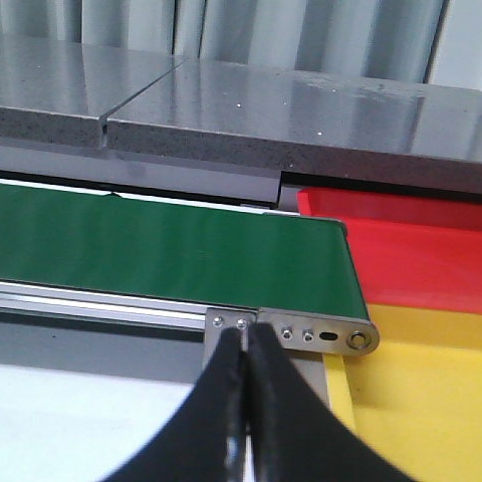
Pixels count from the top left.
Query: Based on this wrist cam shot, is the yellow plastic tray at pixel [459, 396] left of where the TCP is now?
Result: no
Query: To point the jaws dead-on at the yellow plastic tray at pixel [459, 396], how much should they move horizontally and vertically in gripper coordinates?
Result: right 6.0 inches and down 6.7 inches
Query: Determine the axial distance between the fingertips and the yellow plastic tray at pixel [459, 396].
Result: 7.9 inches
